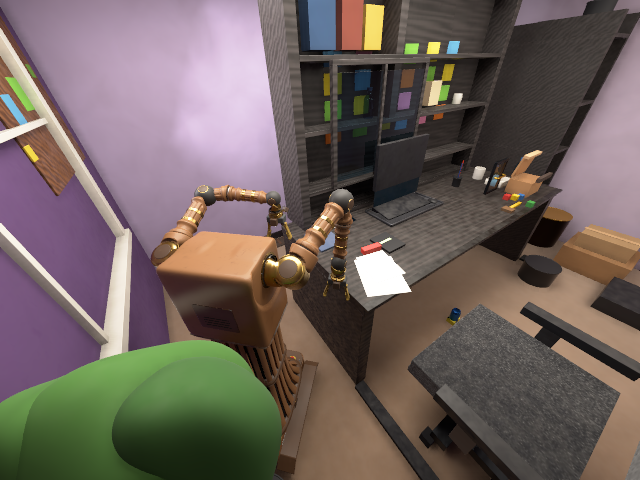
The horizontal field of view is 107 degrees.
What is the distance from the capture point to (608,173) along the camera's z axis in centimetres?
221.5

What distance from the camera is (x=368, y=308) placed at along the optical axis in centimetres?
108.1

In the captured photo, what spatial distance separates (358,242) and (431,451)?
1.189m

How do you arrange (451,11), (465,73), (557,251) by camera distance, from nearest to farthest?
(451,11)
(465,73)
(557,251)

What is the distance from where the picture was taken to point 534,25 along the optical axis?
2020mm

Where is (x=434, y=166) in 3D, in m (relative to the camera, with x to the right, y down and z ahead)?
(1.169, -0.750, 2.408)

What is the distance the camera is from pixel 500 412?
0.918m

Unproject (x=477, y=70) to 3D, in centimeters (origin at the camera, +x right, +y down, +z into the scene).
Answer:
(138.2, -148.7, 207.0)

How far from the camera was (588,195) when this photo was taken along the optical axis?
2.373 metres

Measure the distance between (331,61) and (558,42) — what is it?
7.145 feet

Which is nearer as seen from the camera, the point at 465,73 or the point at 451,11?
the point at 451,11

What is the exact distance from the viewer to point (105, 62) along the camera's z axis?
155.6 cm

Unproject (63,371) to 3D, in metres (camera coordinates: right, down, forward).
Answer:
(-0.762, 0.391, 0.701)

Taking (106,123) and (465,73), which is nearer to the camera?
(106,123)

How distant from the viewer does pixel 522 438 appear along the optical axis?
0.852m

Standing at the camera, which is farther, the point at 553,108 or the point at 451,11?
the point at 553,108

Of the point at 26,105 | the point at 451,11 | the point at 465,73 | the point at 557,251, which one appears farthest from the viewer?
the point at 557,251

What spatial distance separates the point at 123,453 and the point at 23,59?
2.076m

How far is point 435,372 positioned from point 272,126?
234.6 centimetres

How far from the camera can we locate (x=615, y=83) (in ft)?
6.604

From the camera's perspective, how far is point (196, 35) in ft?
5.681

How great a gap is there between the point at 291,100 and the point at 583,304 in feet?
9.081

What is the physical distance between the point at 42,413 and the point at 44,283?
709 mm
